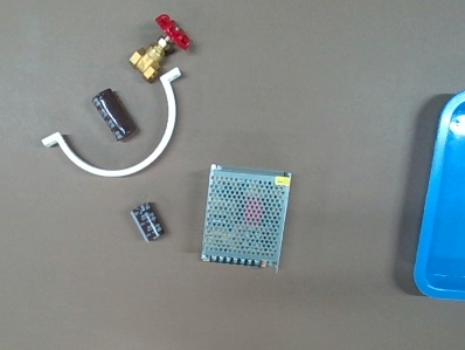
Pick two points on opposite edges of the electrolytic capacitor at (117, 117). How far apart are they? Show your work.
Real size ≈ 6.6 cm
Edge pixels: (100, 93), (130, 136)
Size in the image = sqrt((130 - 100)^2 + (136 - 93)^2) = 52 px
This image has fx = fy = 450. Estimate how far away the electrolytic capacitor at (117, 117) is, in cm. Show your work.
Distance = focal length * real size / size in the image = 450 * 6.6 / 52 = 57.1 cm
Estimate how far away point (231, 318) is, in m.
0.644
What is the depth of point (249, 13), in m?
0.563
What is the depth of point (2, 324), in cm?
66.5
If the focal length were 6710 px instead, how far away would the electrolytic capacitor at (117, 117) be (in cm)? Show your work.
Distance = focal length * real size / size in the image = 6710 * 6.6 / 52 = 851.7 cm
